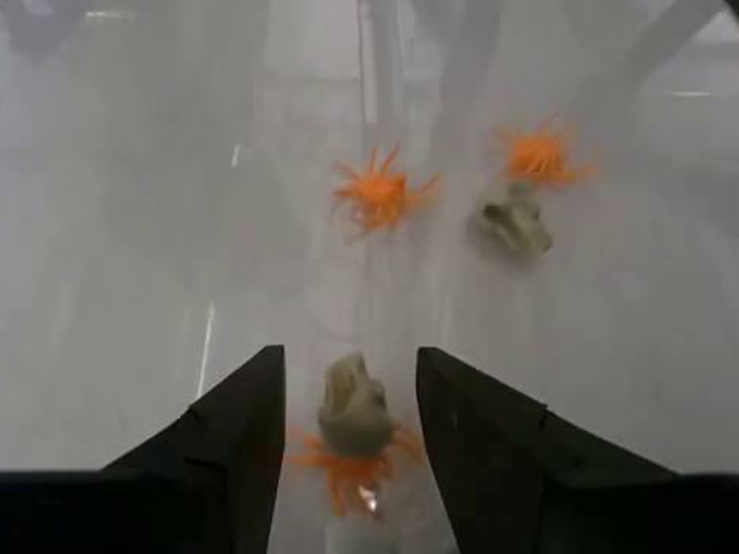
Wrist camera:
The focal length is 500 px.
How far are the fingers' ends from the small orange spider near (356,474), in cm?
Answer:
Close to 2.4 cm.
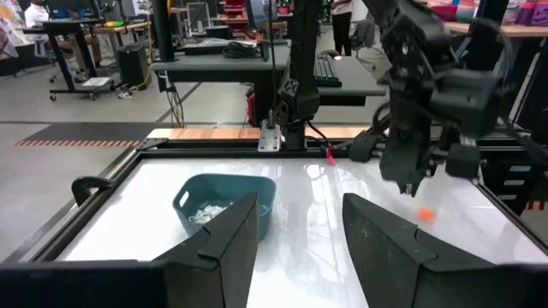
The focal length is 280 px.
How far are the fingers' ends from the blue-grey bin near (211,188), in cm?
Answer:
Close to 40.0 cm.
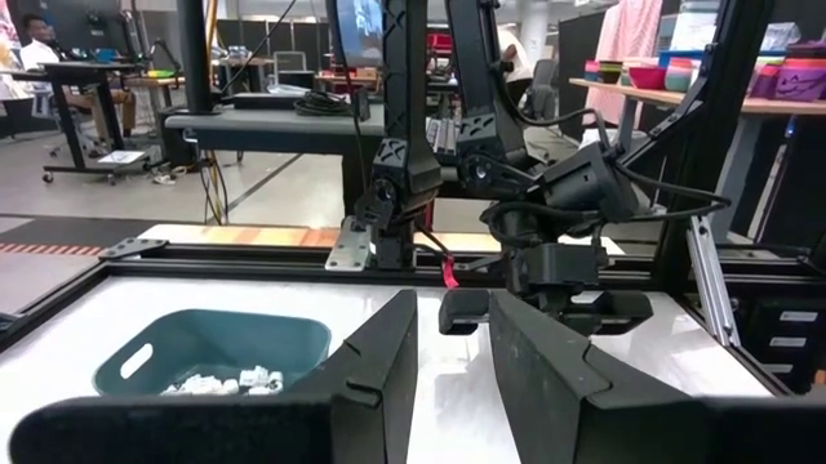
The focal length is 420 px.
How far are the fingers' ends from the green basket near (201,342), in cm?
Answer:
Close to 32.9 cm.
